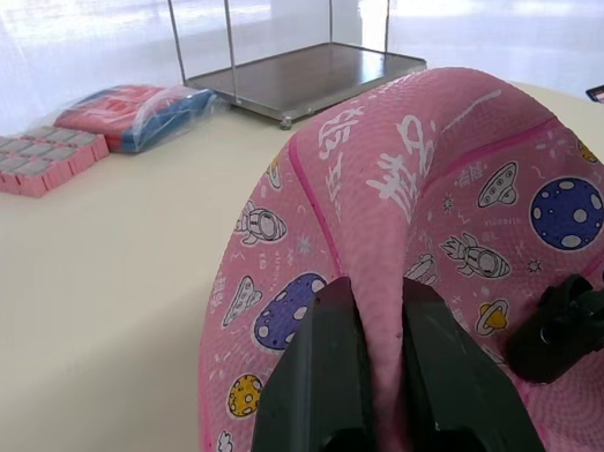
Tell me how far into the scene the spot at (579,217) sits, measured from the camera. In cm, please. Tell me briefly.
14.0 centimeters.
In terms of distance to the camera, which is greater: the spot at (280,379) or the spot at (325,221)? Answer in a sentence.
The spot at (325,221) is further.
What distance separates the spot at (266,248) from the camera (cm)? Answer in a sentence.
It's 13.3 centimeters away.
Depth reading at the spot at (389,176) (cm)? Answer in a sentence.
The depth is 8.4 centimeters.
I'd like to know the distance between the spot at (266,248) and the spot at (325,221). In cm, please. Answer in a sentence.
It's about 2.5 centimeters.
